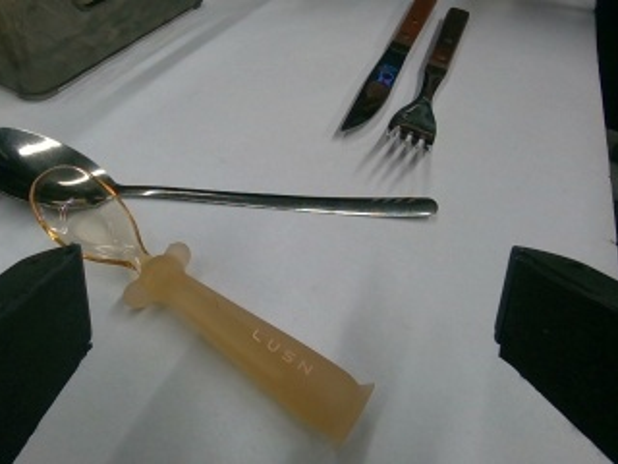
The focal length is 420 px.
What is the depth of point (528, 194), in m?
0.20
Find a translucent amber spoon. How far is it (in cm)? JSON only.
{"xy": [80, 209], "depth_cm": 15.6}
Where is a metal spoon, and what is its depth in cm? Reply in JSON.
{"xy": [12, 153], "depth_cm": 14.9}
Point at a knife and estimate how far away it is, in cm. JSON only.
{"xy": [375, 91], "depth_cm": 23.5}
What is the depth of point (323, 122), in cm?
21.7
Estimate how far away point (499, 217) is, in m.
0.19
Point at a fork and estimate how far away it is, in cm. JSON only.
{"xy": [412, 122], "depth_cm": 21.9}
